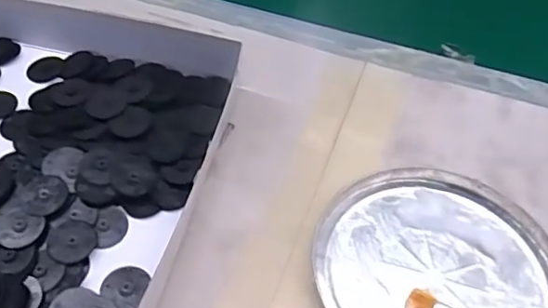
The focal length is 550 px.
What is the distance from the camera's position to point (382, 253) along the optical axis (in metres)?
0.31

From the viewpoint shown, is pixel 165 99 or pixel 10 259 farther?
pixel 165 99

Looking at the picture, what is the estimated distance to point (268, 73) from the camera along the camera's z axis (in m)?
0.39

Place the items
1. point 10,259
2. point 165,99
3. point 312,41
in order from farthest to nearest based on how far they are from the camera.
1. point 312,41
2. point 165,99
3. point 10,259

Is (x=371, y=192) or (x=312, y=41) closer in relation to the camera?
(x=371, y=192)

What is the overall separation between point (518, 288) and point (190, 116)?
0.21 metres

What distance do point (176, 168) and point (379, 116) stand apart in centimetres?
13.8

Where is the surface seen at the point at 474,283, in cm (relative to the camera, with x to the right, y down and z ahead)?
(10.5, 6.8, 30.3)

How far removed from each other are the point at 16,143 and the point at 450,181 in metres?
0.27

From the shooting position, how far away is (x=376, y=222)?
1.052ft

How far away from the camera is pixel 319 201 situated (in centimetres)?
32.6

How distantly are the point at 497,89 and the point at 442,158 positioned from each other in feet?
0.27

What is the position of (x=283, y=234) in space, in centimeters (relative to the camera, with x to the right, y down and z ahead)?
(0.5, 4.5, 31.2)

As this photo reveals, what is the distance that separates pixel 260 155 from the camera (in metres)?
0.35

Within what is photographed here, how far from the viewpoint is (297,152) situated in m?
0.35

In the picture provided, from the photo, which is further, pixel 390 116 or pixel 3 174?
pixel 390 116

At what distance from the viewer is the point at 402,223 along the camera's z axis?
1.055ft

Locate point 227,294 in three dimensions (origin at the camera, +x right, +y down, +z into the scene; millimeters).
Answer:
(-25, 73, 287)

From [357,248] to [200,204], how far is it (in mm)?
92

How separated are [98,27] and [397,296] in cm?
26.5

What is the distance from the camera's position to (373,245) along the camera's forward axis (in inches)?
12.28

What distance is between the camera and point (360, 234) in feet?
1.03

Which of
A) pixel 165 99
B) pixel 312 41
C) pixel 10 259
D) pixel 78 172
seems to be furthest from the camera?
pixel 312 41
